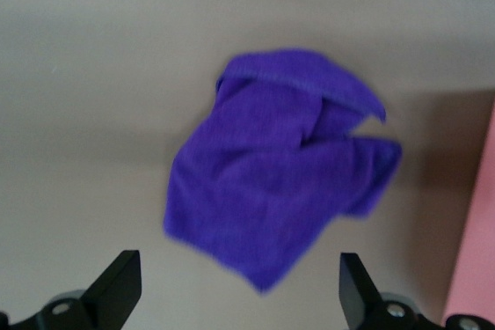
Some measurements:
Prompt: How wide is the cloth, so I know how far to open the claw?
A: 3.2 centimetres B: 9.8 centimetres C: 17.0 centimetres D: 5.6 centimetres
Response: C

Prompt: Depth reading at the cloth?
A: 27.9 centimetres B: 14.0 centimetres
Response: A

